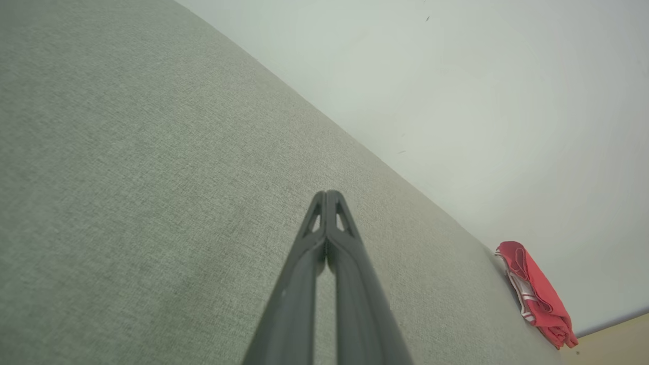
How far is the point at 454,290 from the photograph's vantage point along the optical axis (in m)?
0.33

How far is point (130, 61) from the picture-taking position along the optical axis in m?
0.23

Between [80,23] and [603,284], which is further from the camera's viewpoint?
[603,284]

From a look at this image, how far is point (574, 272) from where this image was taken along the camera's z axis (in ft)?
2.88

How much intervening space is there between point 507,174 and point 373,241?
62.1 cm

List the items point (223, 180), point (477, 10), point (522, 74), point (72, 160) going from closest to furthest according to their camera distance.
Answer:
point (72, 160) < point (223, 180) < point (477, 10) < point (522, 74)

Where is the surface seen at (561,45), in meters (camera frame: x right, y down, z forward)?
(0.504, -0.294, 0.521)

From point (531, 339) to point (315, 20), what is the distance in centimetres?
72.5

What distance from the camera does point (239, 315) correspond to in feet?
0.52

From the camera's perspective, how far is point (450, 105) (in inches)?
24.11

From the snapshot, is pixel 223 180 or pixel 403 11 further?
pixel 403 11

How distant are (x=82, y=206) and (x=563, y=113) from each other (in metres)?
0.87

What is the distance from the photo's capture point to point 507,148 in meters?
0.66

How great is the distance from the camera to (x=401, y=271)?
28.1 centimetres

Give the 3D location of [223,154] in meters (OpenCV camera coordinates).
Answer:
(-0.089, -0.025, 0.224)

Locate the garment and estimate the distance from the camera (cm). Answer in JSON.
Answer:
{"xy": [536, 294], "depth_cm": 45.3}

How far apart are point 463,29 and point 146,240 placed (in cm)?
65.6

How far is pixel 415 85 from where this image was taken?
0.59 m
